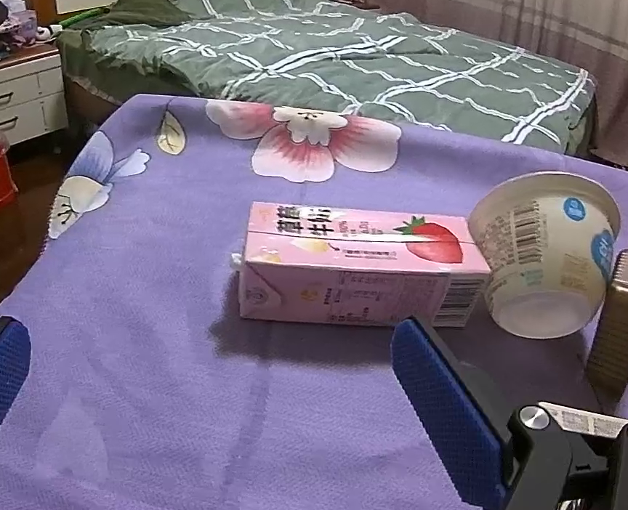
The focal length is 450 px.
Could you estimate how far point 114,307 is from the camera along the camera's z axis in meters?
0.209

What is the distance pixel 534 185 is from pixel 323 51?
122.3 cm

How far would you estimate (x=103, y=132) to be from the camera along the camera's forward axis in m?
0.347

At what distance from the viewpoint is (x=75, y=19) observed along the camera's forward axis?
163.5cm

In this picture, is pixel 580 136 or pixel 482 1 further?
pixel 482 1

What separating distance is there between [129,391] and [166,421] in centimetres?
2.3

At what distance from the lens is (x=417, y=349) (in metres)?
0.108

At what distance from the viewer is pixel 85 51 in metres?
1.372

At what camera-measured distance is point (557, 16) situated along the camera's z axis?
2.328 m

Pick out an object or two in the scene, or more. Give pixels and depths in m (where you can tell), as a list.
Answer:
- green-quilted bed (341, 63): 1.207 m
- purple flowered tablecloth (137, 448): 0.154 m
- brown tin (623, 317)
- pink strawberry milk carton (355, 266): 0.203 m
- tipped white yogurt cup (543, 253): 0.191 m

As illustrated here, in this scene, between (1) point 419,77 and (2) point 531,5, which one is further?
(2) point 531,5

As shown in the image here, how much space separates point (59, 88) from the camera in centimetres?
154.4

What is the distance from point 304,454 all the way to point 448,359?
0.094 meters

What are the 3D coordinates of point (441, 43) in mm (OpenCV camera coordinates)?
(588, -861, 1712)

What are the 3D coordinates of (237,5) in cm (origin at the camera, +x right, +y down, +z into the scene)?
(-32.8, -121.3, 192.1)

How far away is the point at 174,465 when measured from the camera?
153mm

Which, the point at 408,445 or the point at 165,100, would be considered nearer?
the point at 408,445

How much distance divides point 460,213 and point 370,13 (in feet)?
7.230
